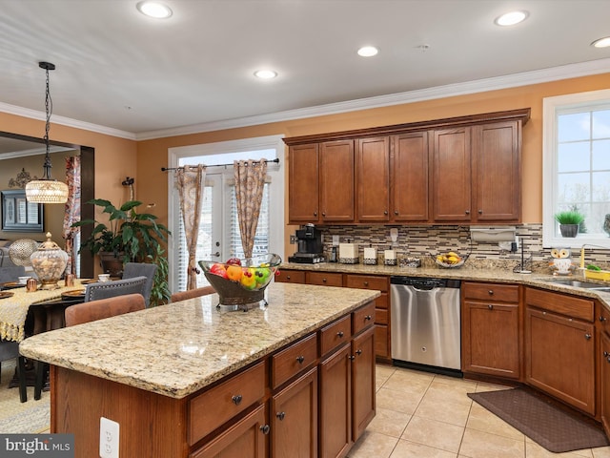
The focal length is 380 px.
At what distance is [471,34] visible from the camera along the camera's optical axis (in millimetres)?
2820

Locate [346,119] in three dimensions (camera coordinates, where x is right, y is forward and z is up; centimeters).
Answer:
(48, 442, 126)

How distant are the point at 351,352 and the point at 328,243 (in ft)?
8.05

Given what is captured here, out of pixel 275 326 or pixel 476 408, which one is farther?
pixel 476 408

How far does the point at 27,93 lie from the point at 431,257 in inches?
178

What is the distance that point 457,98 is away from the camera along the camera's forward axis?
386 centimetres

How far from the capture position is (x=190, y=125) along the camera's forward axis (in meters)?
5.42

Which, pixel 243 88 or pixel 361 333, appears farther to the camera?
pixel 243 88

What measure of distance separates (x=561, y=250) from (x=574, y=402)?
4.10 ft

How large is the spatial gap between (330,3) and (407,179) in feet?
6.14

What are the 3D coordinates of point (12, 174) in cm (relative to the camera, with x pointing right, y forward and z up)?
(-570, 748, 107)

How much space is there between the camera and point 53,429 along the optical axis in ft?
4.56

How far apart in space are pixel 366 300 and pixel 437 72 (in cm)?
237

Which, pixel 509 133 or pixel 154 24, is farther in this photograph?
pixel 509 133

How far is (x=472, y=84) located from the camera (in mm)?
3756

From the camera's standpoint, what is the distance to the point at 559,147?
3.55 m

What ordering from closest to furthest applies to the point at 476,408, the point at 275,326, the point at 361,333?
the point at 275,326 < the point at 361,333 < the point at 476,408

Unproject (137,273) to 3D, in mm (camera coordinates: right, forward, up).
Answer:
(-1732, 3975, -459)

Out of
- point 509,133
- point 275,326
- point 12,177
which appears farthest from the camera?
point 12,177

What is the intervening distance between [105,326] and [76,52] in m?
2.50

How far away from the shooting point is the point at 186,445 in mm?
1076

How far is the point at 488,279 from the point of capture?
125 inches

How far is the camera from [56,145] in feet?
16.3
